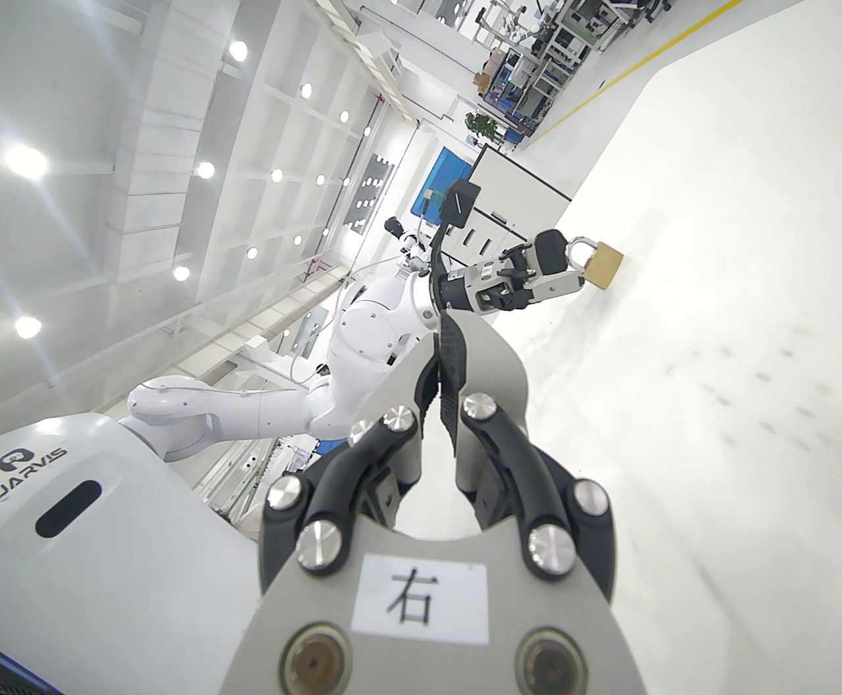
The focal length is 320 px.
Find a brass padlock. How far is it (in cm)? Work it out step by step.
Pixel: (600, 268)
Endpoints: (583, 274), (600, 242)
Size in pixels = √((600 − 583)² + (274 − 242)²) = 36 px
Actual size ≈ 3.8 cm
Depth = focal length × actual size / size in pixels = 320 × 3.8 / 36 = 33.8 cm
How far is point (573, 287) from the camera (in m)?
0.328
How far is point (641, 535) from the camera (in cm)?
16.6
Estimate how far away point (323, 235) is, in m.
6.182
